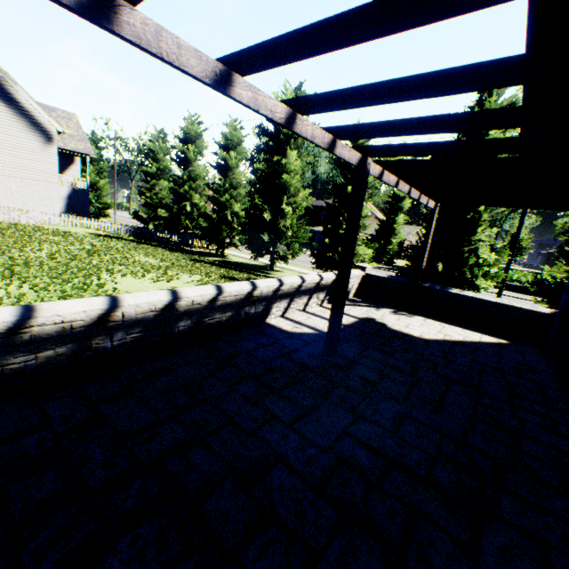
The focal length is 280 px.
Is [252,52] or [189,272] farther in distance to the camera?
[189,272]

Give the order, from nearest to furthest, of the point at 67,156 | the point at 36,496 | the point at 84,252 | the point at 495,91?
1. the point at 36,496
2. the point at 84,252
3. the point at 495,91
4. the point at 67,156

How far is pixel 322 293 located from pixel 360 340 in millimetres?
2141

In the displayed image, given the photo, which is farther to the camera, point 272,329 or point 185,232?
point 185,232

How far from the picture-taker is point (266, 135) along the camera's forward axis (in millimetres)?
18062

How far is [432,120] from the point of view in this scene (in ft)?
9.05

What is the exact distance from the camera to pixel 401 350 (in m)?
5.23

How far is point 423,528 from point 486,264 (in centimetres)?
1434

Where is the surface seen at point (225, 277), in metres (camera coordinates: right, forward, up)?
(-2.43, 11.70, 0.27)

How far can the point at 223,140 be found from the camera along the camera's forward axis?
21.3 metres

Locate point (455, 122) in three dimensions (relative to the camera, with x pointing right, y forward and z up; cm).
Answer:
(159, 264, 151)

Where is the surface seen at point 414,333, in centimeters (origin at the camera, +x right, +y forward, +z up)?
(287, 627, -109)

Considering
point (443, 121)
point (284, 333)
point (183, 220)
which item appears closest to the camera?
point (443, 121)

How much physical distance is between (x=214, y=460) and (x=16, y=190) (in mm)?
23300

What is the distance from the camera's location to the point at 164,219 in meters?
25.2

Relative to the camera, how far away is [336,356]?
15.3 feet

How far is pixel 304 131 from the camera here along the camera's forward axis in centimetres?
287

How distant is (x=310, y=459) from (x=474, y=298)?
22.7ft

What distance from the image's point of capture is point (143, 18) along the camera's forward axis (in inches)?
62.8

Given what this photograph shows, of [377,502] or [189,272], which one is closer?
[377,502]

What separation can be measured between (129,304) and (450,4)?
382cm

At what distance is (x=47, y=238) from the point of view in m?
12.6

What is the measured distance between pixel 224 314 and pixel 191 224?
23.0 metres
